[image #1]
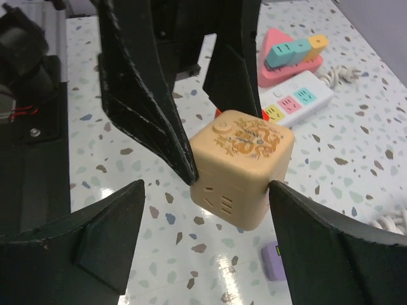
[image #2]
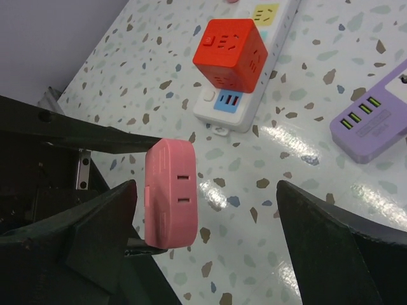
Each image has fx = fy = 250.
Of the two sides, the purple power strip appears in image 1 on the right.
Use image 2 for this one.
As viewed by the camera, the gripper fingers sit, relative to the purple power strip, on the left.
